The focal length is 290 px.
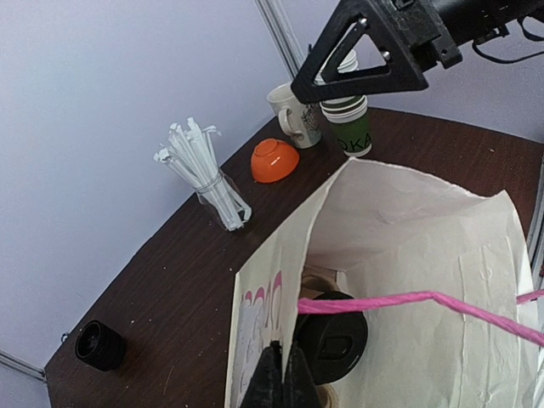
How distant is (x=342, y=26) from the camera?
130 mm

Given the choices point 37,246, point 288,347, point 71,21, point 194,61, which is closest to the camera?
point 288,347

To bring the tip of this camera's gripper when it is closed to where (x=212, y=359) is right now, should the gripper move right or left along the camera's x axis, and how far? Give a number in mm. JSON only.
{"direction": "left", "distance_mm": 107}

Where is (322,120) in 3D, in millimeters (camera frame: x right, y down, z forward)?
(110, -238, 708)

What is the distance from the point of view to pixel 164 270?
1.889ft

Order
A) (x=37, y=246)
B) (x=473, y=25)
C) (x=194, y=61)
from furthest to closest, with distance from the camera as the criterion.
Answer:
(x=194, y=61)
(x=37, y=246)
(x=473, y=25)

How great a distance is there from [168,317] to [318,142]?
498 mm

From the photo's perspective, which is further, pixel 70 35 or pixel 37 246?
pixel 37 246

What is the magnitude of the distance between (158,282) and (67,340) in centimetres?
35.1

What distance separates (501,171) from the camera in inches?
15.60

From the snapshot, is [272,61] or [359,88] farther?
[272,61]

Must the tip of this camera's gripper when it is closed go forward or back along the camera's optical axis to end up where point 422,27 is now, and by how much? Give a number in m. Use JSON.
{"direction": "forward", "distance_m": 0.027}

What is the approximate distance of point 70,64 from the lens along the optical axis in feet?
1.423

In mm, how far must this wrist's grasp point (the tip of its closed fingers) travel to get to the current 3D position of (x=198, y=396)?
374

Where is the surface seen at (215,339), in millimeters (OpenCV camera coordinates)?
(-104, 204, 421)

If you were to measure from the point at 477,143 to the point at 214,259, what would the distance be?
0.566m

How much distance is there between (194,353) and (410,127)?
61.3cm

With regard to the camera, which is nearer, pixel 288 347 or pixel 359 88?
pixel 288 347

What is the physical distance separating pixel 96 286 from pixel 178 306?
313mm

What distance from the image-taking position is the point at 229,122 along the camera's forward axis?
2.451 feet

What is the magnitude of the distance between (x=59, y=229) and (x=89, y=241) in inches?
3.30

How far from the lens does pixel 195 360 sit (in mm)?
406

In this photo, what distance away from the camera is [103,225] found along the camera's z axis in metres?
0.600

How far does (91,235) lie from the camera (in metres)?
0.584

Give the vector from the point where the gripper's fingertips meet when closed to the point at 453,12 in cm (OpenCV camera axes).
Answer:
(10.6, -17.5, 3.0)

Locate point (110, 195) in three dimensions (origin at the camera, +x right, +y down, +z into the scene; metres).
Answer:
(-0.399, -0.041, 0.594)

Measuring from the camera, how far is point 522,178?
0.367m
